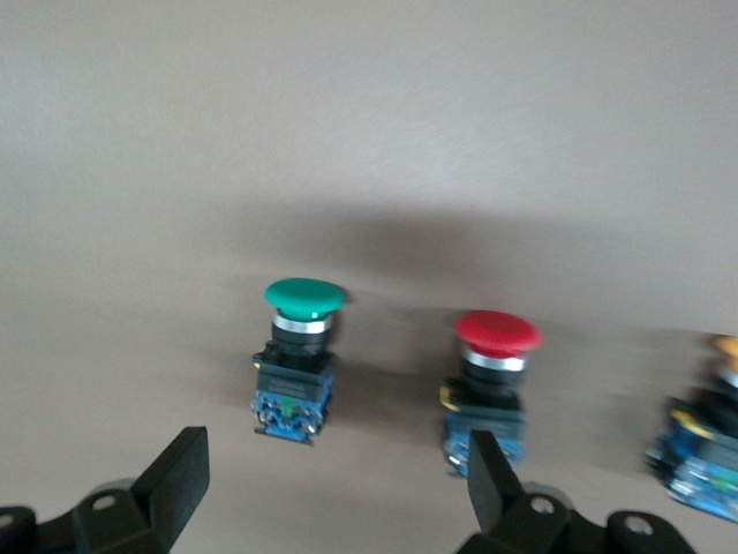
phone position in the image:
no phone in view
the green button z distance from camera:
22 centimetres
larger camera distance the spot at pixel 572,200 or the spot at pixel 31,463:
the spot at pixel 31,463
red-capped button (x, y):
492,359
